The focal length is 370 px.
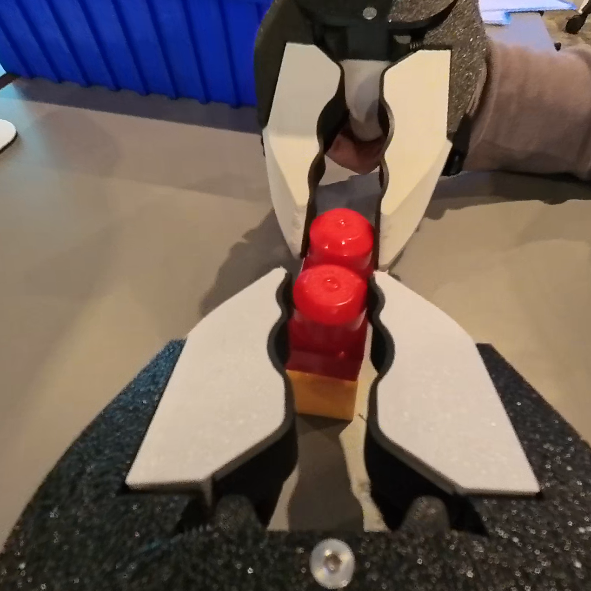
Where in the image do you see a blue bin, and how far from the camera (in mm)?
(100,16), 349 mm

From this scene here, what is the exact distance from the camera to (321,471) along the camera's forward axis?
17.0cm

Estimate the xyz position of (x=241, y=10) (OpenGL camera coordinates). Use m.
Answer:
(-0.039, 0.225, -0.307)

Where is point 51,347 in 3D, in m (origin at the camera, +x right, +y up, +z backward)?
(-0.131, -0.029, -0.219)

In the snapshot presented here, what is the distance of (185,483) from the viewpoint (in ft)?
0.210

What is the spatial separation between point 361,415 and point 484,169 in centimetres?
23.2

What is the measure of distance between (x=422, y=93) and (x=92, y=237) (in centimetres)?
23.0

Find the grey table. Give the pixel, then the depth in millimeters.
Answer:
(76,291), 243 millimeters

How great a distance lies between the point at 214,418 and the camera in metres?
0.075

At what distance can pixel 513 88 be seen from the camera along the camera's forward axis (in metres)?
0.238

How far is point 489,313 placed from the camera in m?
0.218

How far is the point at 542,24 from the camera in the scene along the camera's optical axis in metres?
0.504

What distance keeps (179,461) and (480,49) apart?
0.594ft

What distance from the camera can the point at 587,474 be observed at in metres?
0.059

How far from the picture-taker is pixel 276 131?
157 mm

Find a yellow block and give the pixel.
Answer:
[324,398]

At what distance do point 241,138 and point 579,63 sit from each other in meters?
0.262

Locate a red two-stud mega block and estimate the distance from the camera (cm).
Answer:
(327, 340), 13.5 cm
